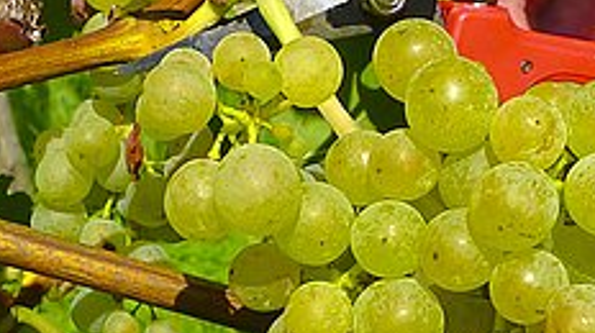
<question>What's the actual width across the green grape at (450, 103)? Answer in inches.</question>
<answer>0.7 inches</answer>
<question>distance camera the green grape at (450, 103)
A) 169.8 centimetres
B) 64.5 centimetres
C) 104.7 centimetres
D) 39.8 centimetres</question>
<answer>D</answer>
